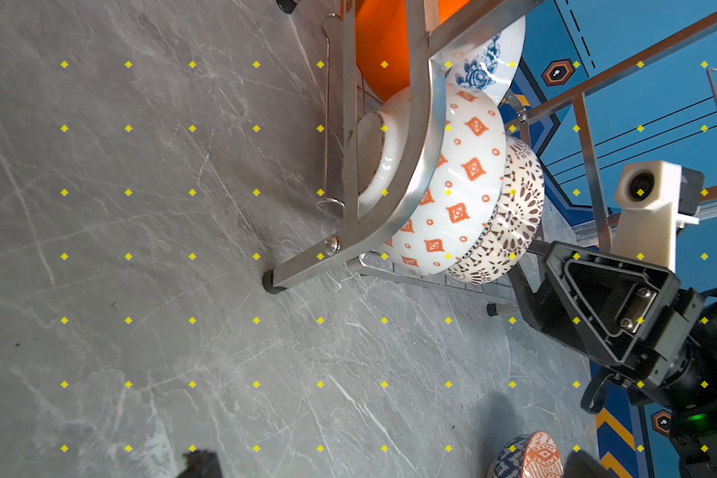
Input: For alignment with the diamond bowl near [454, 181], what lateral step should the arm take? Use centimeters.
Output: right: 3.3 cm
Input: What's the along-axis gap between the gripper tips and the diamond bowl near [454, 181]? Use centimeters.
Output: ~12.0 cm
